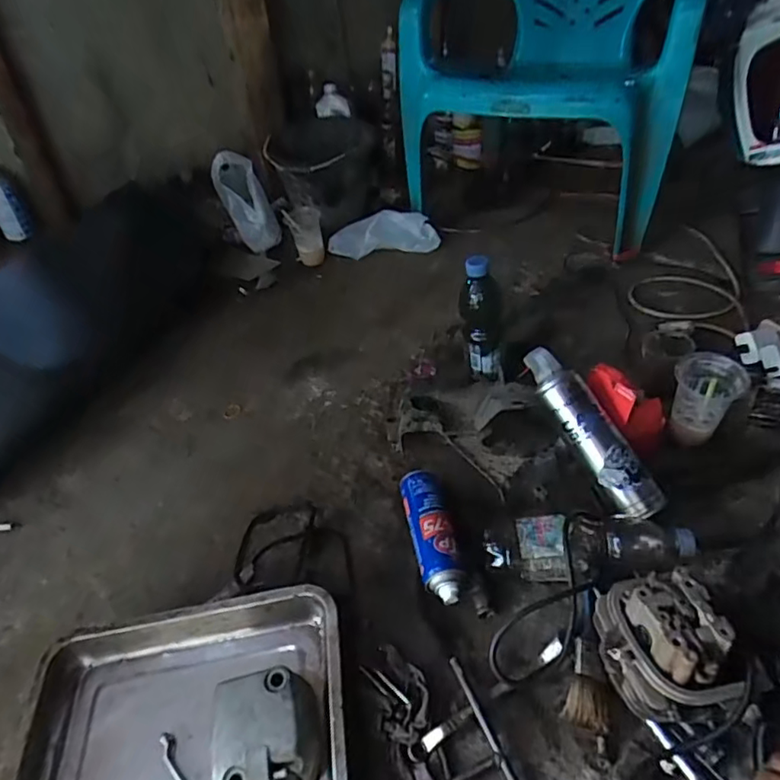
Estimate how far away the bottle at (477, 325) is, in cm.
86.8
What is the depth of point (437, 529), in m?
0.703
